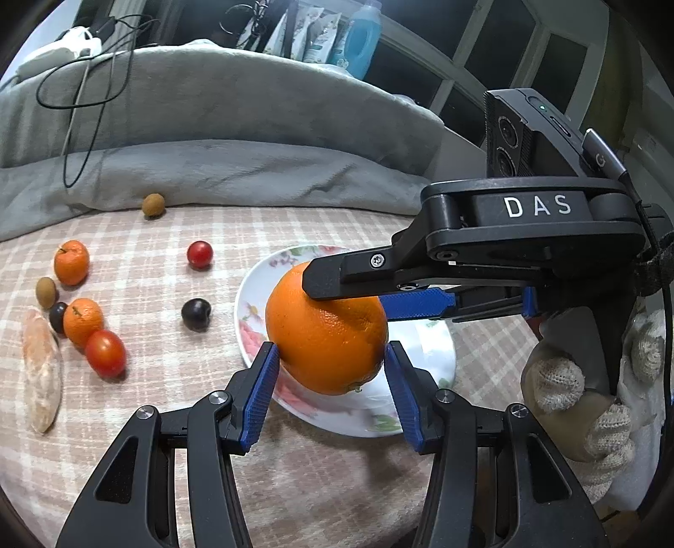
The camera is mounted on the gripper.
[request] What depth does the camera see the checked cloth at pixel x=337, y=484 at? Measure in millimeters. A rough figure will do. Reply in plain English.
[reply] Measured from the camera, the checked cloth at pixel x=337, y=484 is 127 millimeters away.
[request] What depth does the camera see point x=440, y=399 at? Measure in millimeters. A rough figure will do. Reply in plain English.
[reply] Measured from the camera, point x=440, y=399 is 72 millimeters away.
[request] What depth does the camera see point x=486, y=381 at? Measure in millimeters. A rough figure will do. Reply in plain English.
[reply] Measured from the camera, point x=486, y=381 is 228 millimeters away.
[request] What depth does the camera see point x=378, y=454 at? Measure in millimeters. A rough figure will do. Reply in plain English.
[reply] Measured from the camera, point x=378, y=454 is 149 millimeters away.
[request] What depth does the camera see point x=514, y=354 at? Measure in millimeters. A rough figure will do. Reply in plain English.
[reply] Measured from the camera, point x=514, y=354 is 274 millimeters away.
[request] What depth does the camera see point x=164, y=381 at? Measure in millimeters. A rough figure will do. Reply in plain English.
[reply] Measured from the camera, point x=164, y=381 is 137 millimeters away.
[request] Camera-to-point x=277, y=145 range? Measure in millimeters. A rough figure will do. Reply in plain English.
[reply] The camera sees point x=277, y=145 at a depth of 317 millimeters.
[request] Depth to point x=349, y=308, please. Measure in millimeters. A rough figure will do. Reply in plain English.
[reply] The range from the camera to point x=349, y=308 is 113 millimeters.
